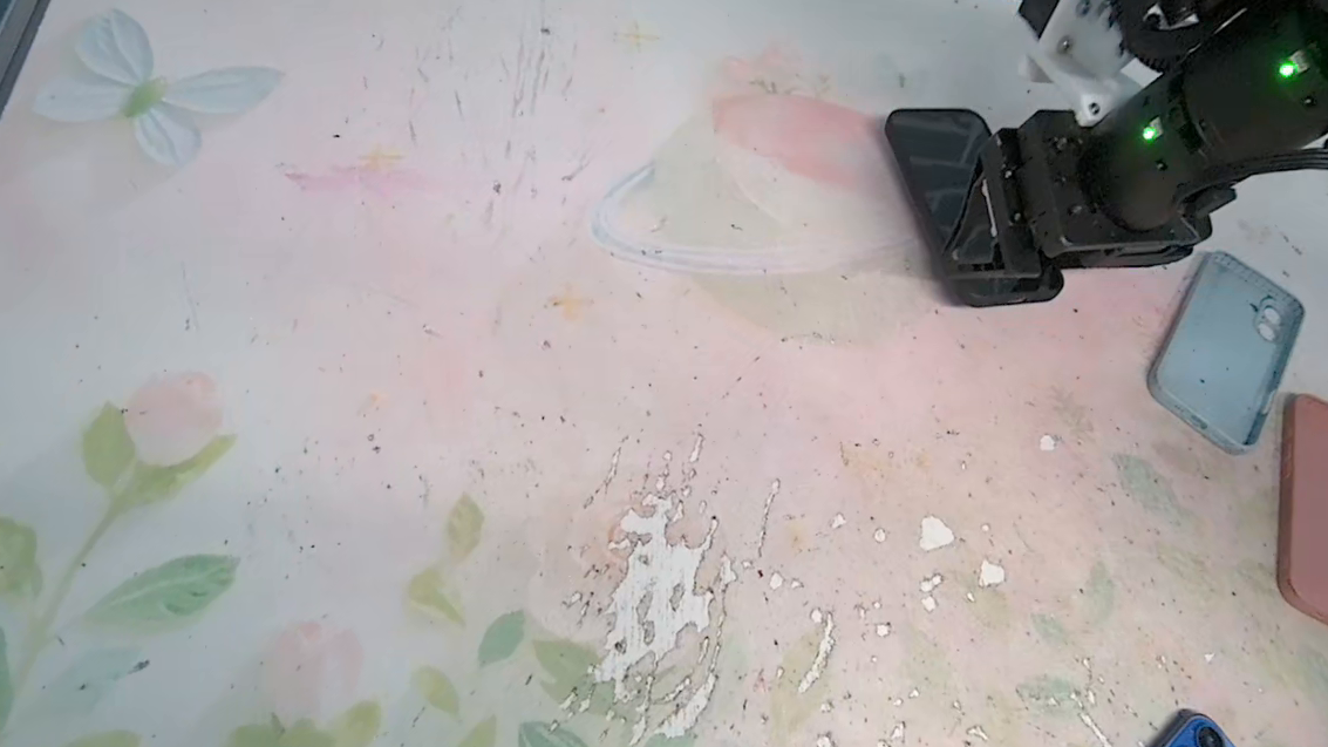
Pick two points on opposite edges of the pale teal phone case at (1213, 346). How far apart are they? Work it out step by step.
True size ≈ 8.1 cm
Endpoints: (1172, 328), (1281, 376)
Apparent size = √((1281 - 1172)² + (376 - 328)²) = 119 px
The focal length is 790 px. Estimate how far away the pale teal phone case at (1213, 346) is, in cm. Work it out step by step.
Depth = focal length · true size / apparent size = 790 · 8.1 / 119 = 53.8 cm
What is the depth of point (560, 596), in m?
0.37
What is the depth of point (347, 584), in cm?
34.9
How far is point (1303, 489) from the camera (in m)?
0.49
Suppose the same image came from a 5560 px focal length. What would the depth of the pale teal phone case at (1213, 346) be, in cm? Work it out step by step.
Depth = focal length · true size / apparent size = 5560 · 8.1 / 119 = 378.5 cm
